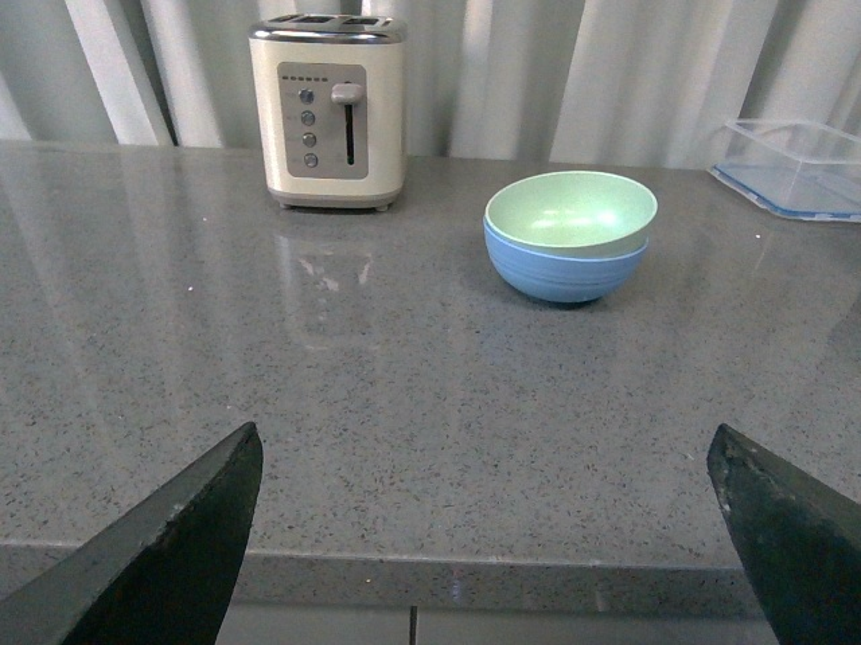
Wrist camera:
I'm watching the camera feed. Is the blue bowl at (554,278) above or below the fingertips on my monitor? above
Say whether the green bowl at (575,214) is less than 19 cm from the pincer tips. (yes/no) no
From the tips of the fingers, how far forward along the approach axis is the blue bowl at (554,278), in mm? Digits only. 294
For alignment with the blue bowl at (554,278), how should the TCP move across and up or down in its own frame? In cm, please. right: 8.6, then down: 10.0
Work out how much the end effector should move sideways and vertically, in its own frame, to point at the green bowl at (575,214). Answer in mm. right: 123, then down: 83
